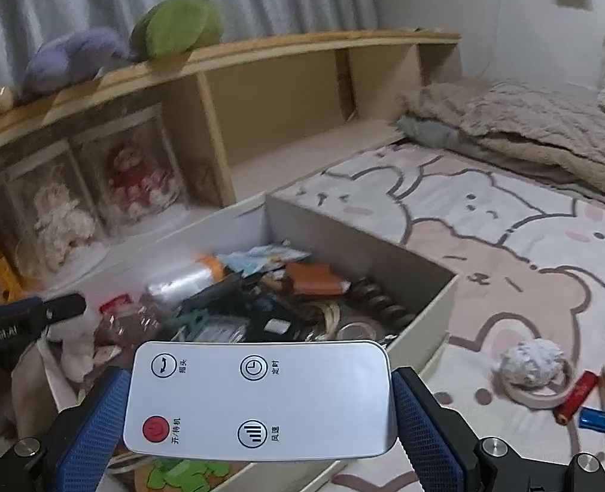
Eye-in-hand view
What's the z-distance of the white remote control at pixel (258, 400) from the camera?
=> 10.0cm
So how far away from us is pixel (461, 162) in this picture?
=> 79.9cm
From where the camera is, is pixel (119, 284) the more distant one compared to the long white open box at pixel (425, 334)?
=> Yep
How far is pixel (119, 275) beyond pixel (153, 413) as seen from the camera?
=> 25.0cm
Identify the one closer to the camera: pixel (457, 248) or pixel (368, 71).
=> Pixel (457, 248)
